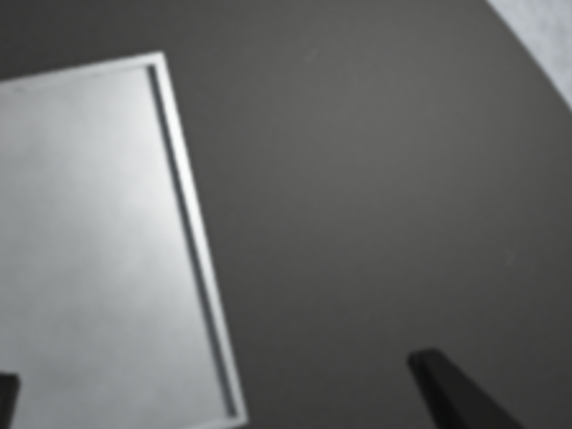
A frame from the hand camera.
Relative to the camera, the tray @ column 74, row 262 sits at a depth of 35.5 cm.
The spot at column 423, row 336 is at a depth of 48.7 cm.
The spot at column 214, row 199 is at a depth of 39.9 cm.
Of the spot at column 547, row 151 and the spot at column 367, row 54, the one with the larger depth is the spot at column 547, row 151.
